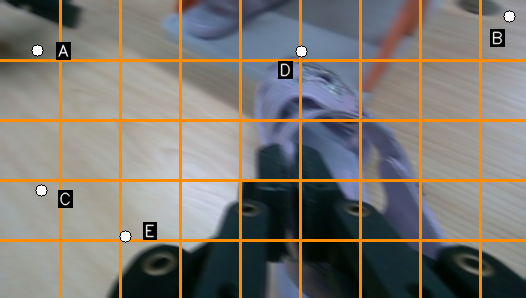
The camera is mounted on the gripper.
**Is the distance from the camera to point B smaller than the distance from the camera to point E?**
No.

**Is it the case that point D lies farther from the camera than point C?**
Yes.

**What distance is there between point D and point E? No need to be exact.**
22cm.

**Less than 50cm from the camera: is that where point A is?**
Yes.

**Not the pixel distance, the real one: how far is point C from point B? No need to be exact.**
49cm.

